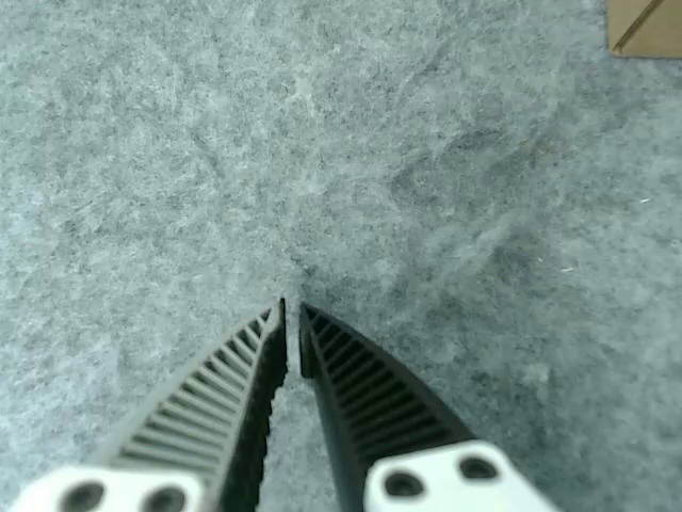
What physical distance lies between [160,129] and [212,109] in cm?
2.0

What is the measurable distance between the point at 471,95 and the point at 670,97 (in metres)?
0.07

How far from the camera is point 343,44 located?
0.17 metres

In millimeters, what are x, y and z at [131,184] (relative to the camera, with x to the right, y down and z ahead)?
(-72, -26, 167)

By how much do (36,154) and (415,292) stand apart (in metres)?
0.14

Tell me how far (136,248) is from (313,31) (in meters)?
0.10

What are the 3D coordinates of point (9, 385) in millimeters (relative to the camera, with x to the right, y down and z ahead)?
(-108, 41, 156)

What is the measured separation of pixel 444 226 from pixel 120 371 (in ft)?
0.38

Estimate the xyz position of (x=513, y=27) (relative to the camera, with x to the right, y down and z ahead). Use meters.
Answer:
(0.059, -0.080, 0.166)

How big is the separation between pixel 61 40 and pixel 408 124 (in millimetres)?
132

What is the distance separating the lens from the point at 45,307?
163mm

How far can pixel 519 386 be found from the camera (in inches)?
5.80

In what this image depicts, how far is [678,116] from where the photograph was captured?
0.511 feet

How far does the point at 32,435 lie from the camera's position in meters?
0.16

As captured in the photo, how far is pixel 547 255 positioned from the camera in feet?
0.50

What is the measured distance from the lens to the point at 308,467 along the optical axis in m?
0.14

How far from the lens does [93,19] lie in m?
0.18

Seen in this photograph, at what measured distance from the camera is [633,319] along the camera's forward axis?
14.8 cm
